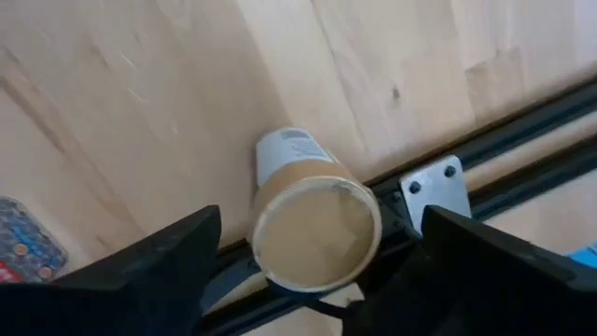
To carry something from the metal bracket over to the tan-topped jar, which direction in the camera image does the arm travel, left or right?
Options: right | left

left

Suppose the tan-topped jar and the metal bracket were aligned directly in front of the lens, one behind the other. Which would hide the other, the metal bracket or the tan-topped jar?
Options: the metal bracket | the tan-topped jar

the tan-topped jar

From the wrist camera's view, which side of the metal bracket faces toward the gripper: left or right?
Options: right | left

left

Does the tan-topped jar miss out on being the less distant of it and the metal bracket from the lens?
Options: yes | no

no

